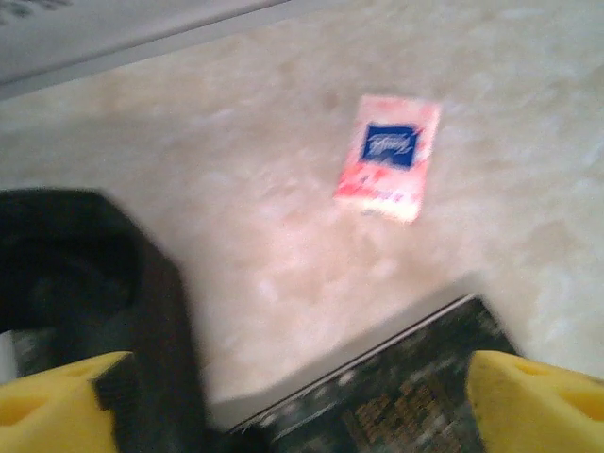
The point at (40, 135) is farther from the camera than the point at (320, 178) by 0.052m.
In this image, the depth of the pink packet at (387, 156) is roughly 0.231m.
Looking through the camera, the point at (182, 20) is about 0.322m away.
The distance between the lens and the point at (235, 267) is 0.263m.
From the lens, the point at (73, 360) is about 0.257m away.
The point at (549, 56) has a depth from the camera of 0.257m.
